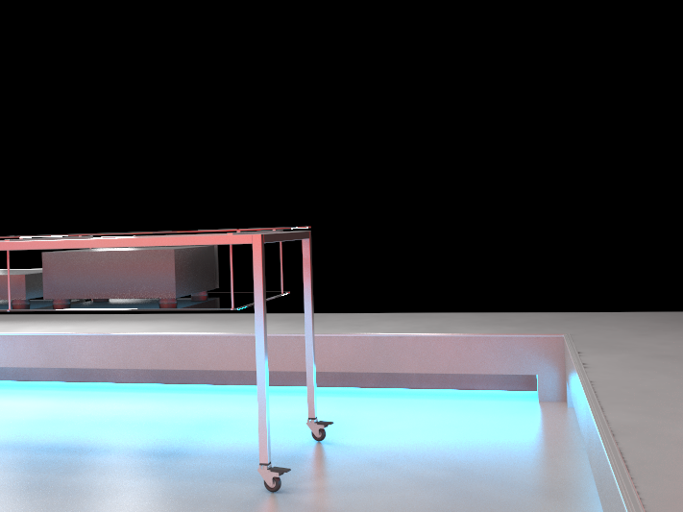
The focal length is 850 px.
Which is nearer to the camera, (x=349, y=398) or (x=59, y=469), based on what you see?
(x=59, y=469)

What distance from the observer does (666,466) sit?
5.10 feet

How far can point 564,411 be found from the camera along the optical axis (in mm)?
3120

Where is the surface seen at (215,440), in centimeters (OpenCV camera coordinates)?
(-41, 60, 279)

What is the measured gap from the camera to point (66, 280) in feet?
8.23

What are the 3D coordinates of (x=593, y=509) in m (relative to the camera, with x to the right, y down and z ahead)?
(0.59, 0.60, 2.08)

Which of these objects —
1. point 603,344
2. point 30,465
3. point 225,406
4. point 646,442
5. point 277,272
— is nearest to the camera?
point 646,442

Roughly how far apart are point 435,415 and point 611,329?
0.82 m

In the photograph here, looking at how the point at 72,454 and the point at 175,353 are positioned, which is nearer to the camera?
the point at 72,454

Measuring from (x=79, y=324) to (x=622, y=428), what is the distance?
2.91 metres

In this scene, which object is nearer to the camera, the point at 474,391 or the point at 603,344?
the point at 603,344

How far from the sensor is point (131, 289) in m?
2.47

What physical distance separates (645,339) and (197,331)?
1777mm

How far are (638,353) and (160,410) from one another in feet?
5.66

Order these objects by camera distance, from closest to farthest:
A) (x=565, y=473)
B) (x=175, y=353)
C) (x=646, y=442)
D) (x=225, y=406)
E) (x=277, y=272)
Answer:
(x=646, y=442) → (x=565, y=473) → (x=225, y=406) → (x=175, y=353) → (x=277, y=272)

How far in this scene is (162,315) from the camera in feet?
14.4

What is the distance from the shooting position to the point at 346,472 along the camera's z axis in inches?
95.2

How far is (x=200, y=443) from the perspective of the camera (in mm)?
2761

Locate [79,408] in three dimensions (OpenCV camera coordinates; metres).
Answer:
(-1.03, 0.60, 3.33)

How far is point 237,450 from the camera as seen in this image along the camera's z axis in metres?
2.67

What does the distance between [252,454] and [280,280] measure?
5.81 ft

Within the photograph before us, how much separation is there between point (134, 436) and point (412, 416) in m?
0.98

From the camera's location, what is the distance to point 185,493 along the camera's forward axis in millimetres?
2246
